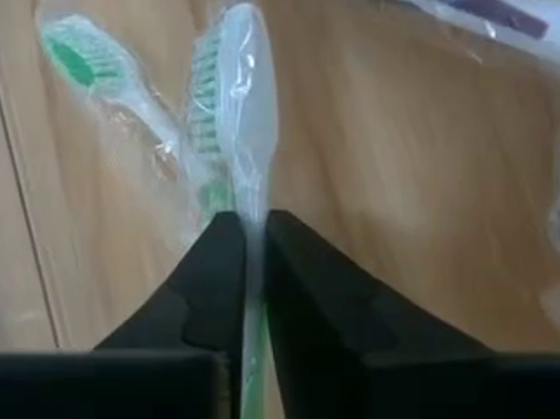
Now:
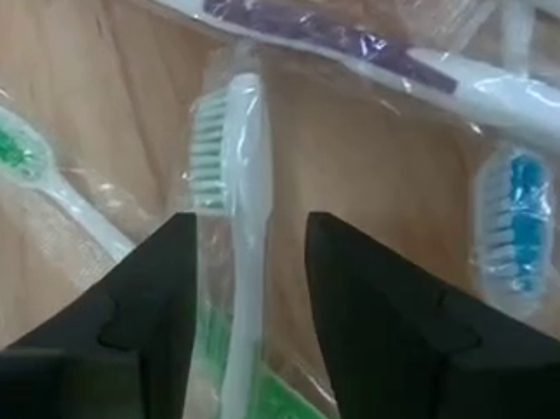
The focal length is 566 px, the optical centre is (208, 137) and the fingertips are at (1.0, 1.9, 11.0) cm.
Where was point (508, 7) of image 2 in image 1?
out of view
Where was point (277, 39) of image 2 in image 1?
out of view
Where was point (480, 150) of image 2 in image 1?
out of view
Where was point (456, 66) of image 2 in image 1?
[548, 8]
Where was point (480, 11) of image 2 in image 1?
out of view
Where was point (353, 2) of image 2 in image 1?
out of view
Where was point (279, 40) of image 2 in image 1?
out of view
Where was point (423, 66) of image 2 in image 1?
[509, 9]
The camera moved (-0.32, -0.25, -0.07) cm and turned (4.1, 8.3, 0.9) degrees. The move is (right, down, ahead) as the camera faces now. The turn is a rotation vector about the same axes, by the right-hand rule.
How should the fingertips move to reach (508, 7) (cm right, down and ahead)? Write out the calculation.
In image 1: out of view, so can't triangulate
Depth ~ 11.2 cm
Right of the camera = (x - centre x) * depth / focal length = (508 - 208) * 11.2 / 566 = 5.9 cm
Down from the camera = (y - centre y) * depth / focal length = (7 - 137) * 11.2 / 566 = -2.6 cm
From the fingertips = (right, down, depth) - fingertips = (5.9, -2.6, 11.2) - (1.0, 1.9, 11.0) = (4.9, -4.5, 0.2) cm
Between the fingers? no
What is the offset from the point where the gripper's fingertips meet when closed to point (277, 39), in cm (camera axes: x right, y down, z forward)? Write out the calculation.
In image 1: out of view, so can't triangulate
Depth ~ 12.6 cm
Right of the camera = (x - centre x) * depth / focal length = (277 - 208) * 12.6 / 566 = 1.5 cm
Down from the camera = (y - centre y) * depth / focal length = (39 - 137) * 12.6 / 566 = -2.2 cm
From the fingertips = (right, down, depth) - fingertips = (1.5, -2.2, 12.6) - (1.0, 1.9, 11.0) = (0.5, -4.1, 1.6) cm
Between the fingers? no
